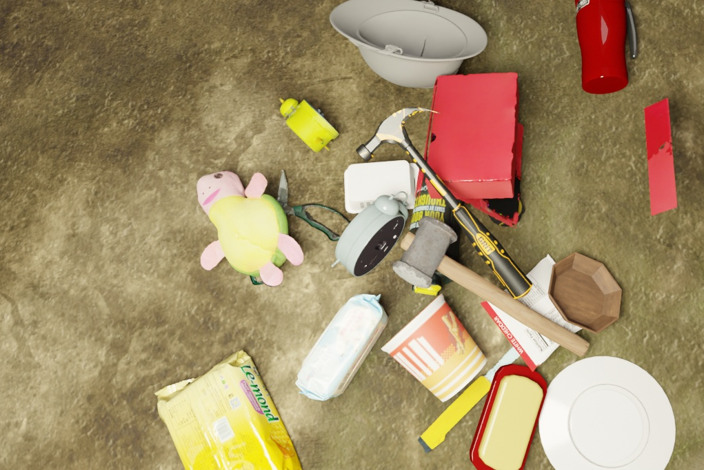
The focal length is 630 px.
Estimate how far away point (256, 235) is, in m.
0.983
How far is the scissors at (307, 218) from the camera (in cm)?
107.1
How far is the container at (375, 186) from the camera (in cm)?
106.2
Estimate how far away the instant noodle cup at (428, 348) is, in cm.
96.7
